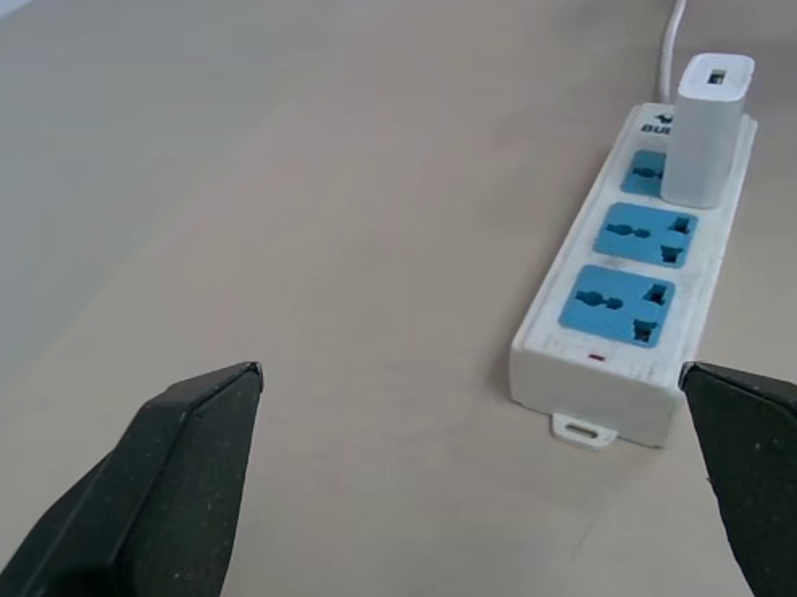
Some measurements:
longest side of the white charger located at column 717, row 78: 5 centimeters
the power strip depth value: 21 centimeters
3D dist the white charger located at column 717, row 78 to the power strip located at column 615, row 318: 10 centimeters
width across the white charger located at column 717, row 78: 2 centimeters
